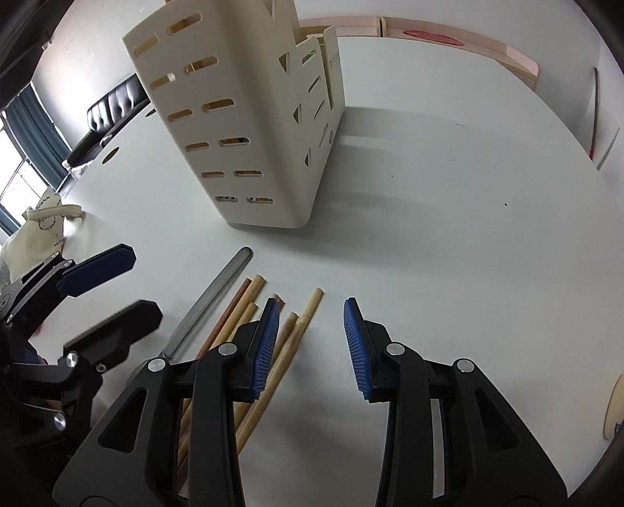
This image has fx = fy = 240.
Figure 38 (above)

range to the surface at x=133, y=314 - 0.08m
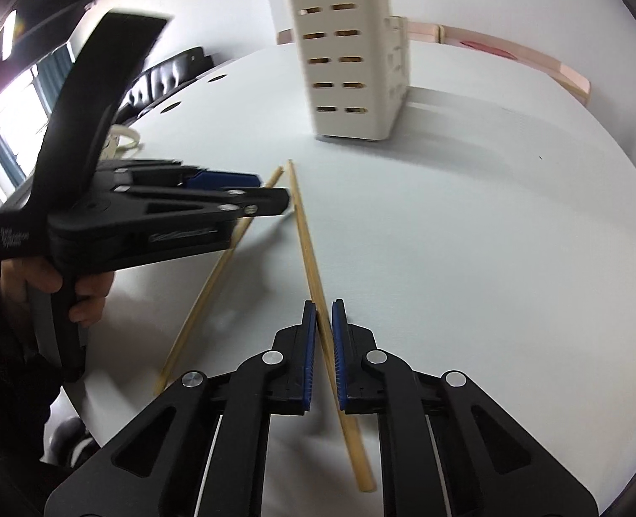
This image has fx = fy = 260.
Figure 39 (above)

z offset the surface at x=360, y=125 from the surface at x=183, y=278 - 0.04m
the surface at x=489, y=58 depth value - 0.47m
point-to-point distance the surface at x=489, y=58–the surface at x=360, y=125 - 0.73m
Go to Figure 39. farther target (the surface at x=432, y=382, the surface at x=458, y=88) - The surface at x=458, y=88
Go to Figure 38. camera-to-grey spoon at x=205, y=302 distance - 0.16m
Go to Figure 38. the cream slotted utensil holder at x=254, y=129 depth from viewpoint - 0.11m
